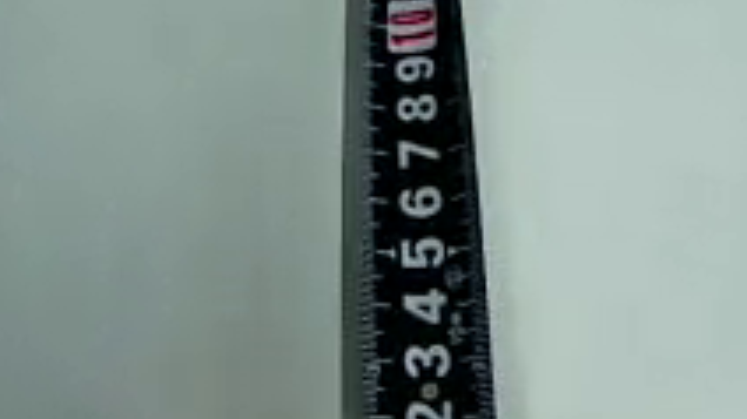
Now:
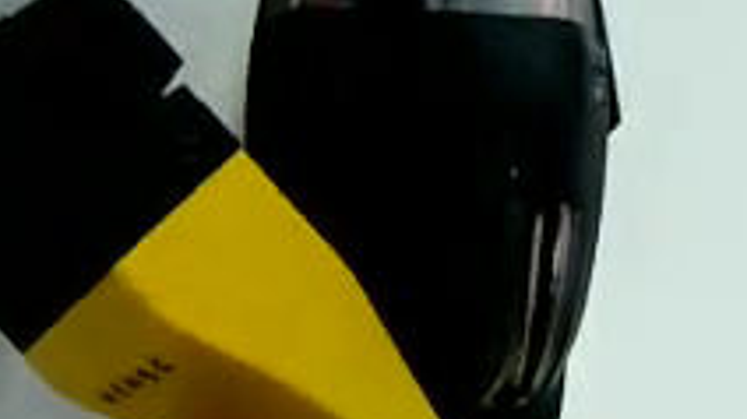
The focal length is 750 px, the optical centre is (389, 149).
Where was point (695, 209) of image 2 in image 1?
out of view
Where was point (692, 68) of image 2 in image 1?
out of view
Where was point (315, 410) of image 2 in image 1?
out of view
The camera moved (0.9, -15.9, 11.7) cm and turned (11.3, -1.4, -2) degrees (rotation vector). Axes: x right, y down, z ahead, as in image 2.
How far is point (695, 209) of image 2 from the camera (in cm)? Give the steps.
Match in image 1: out of view, so can't triangulate
Depth: about 15.9 cm
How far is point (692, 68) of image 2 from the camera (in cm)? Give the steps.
Match in image 1: out of view, so can't triangulate
Depth: about 18.3 cm
